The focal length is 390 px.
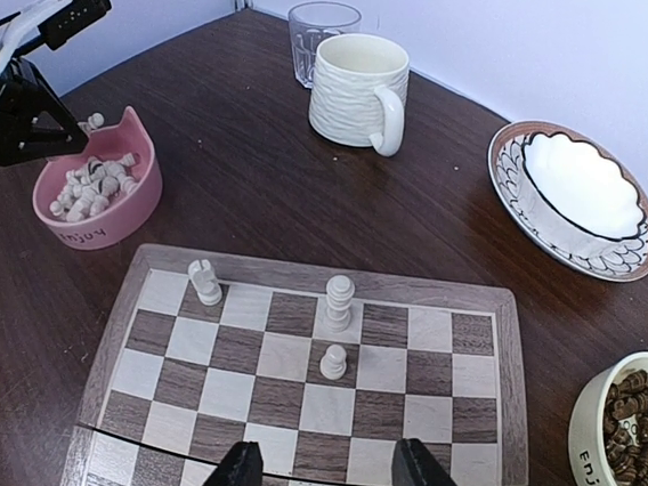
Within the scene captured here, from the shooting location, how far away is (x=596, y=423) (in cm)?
19.3

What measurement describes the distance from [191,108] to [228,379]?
327 mm

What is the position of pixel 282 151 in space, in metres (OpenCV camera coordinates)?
(-0.041, -0.091, 0.377)

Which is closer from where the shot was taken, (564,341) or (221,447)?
(221,447)

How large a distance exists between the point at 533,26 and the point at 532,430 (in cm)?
41.6

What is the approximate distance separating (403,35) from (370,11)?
64mm

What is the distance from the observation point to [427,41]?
467 mm

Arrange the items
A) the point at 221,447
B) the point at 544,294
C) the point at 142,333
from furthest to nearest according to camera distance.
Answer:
the point at 544,294 > the point at 142,333 > the point at 221,447

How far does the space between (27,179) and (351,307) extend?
0.39 m

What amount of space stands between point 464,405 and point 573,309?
0.15 m

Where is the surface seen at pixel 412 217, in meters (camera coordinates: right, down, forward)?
(0.077, -0.023, 0.334)

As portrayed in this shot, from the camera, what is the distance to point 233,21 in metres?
0.58

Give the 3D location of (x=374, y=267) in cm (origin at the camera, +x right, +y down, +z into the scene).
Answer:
(4.0, 1.9, 30.2)

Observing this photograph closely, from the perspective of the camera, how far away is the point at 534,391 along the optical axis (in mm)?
243

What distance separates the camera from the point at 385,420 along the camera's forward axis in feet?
0.69

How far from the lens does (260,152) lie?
0.38 meters

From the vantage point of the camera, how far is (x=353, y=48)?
0.37 meters

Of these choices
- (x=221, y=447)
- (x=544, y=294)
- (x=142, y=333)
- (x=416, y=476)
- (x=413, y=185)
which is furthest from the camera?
(x=413, y=185)

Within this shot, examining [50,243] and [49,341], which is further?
[50,243]

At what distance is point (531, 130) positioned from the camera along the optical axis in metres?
0.37

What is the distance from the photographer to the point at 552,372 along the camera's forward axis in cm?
25.1

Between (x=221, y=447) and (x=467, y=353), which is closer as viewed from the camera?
(x=221, y=447)

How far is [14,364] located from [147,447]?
154 mm
